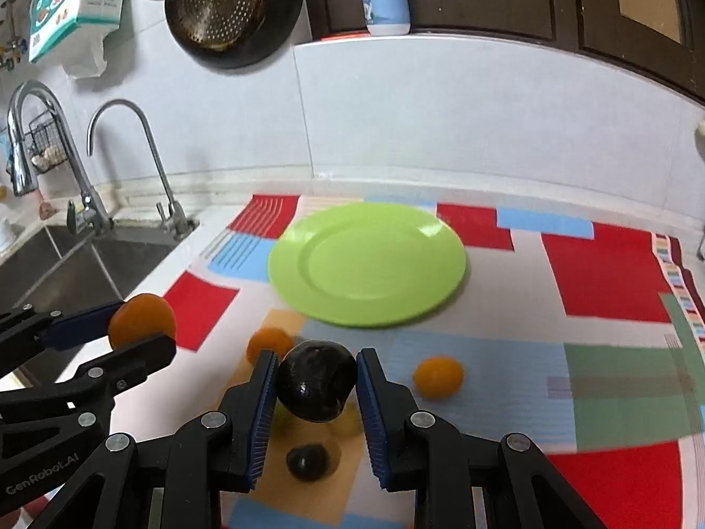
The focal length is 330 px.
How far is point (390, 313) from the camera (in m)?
0.285
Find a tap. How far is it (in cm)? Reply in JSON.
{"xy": [178, 220], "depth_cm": 50.7}
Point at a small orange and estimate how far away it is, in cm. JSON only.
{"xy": [145, 316], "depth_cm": 14.0}
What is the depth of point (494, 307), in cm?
28.7
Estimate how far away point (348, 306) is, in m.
0.305
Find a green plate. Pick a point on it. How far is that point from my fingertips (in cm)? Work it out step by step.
Where the fingertips would meet: at (319, 360), depth ~ 12.9 cm
Green plate: at (363, 263), depth ~ 36.5 cm
Forward = object depth - fingertip depth = 36.5 - 12.9 = 23.6 cm
Right of the fingertips ~ 5.1 cm
Down from the fingertips ~ -4.5 cm
Total distance = sqrt(forward**2 + right**2 + down**2) = sqrt(23.6**2 + 5.1**2 + (-4.5)**2) = 24.6 cm
